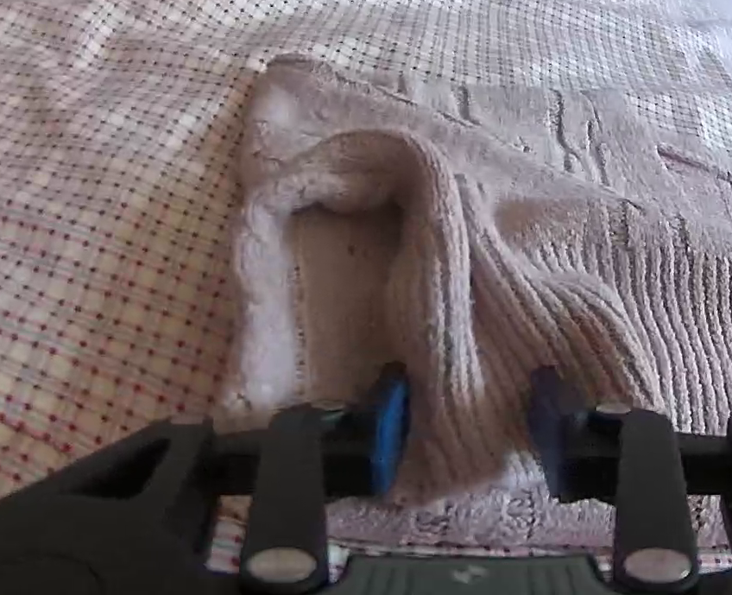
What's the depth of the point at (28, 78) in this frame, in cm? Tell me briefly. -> Depth: 23.5 cm.
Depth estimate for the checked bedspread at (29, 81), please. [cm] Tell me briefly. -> Close to 23.4 cm.
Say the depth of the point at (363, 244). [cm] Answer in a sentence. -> The point at (363, 244) sits about 18.5 cm away.
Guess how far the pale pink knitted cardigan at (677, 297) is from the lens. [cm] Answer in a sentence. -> I'd estimate 18.8 cm.
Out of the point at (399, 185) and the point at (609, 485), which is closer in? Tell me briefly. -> Should be the point at (609, 485).
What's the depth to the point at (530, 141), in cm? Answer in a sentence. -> Its depth is about 27.7 cm.
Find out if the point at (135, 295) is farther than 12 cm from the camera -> Yes.
